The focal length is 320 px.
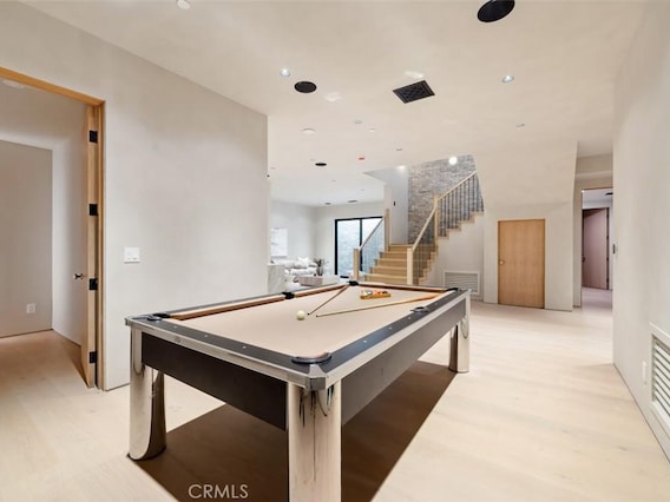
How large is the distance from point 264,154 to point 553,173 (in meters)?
4.83

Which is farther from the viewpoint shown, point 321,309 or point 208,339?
point 321,309

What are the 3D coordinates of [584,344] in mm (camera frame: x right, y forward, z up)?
(2960, 3904, -1115)

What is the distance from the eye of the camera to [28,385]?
2526 millimetres

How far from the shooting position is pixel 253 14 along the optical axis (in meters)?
2.21

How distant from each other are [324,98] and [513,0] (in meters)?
1.83

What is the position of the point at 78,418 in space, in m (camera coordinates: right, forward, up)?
(-1.69, 2.07, -1.11)

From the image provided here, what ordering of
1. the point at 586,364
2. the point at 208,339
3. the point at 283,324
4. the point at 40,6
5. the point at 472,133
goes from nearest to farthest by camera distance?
the point at 208,339
the point at 283,324
the point at 40,6
the point at 586,364
the point at 472,133

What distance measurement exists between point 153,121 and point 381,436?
3.03m

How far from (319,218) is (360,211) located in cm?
186

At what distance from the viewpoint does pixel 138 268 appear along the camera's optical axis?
2655 mm

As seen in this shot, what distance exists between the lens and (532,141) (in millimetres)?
4831

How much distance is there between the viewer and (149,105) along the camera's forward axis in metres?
2.72

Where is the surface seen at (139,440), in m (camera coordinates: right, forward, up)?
(-1.03, 1.66, -0.99)

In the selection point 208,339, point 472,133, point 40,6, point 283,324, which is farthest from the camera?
point 472,133

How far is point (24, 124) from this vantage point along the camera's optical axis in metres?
3.39

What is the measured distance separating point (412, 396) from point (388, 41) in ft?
9.05

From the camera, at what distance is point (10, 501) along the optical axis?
4.59 feet

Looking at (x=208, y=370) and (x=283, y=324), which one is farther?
(x=283, y=324)

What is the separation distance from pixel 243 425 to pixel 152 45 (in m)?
2.92

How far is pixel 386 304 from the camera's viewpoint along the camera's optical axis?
2361 mm

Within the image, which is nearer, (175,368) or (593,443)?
(175,368)

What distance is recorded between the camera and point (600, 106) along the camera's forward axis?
368 cm
